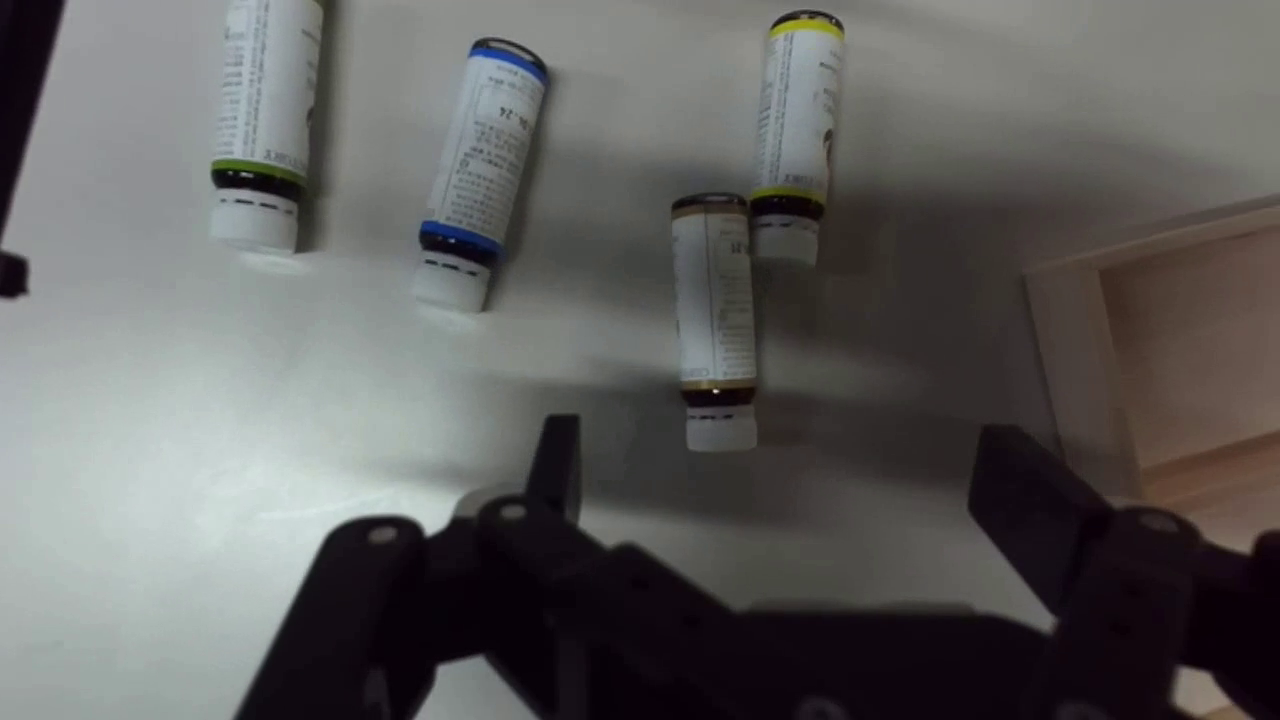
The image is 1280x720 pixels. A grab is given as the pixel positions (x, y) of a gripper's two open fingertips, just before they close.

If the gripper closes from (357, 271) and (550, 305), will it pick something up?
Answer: Yes

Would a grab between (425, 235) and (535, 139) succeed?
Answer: No

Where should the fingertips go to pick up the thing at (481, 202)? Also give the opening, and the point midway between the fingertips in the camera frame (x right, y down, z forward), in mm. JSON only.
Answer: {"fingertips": [[406, 164], [553, 207]], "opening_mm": 45, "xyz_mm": [-50, -54, 223]}

